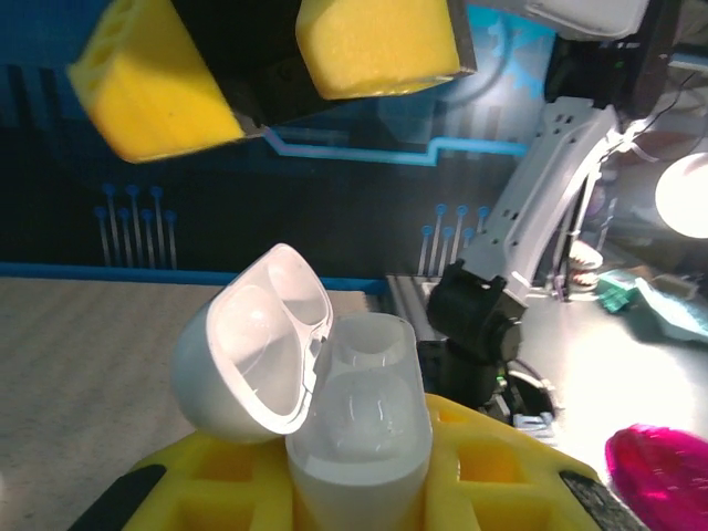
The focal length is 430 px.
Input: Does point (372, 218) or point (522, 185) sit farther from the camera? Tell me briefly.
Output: Point (372, 218), by depth.
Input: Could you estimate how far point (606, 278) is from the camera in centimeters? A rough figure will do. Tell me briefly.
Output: About 75 cm.
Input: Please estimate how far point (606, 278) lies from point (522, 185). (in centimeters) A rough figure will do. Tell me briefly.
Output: About 45 cm, straight-line.
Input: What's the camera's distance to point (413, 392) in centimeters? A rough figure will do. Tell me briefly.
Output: I'd say 8 cm.
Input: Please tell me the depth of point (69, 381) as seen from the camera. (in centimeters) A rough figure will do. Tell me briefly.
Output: Roughly 46 cm from the viewpoint.
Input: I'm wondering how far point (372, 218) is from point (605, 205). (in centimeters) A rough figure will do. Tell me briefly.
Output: Just about 53 cm.
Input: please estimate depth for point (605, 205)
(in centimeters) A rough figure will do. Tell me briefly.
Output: Approximately 90 cm.
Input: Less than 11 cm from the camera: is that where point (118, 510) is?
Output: Yep.
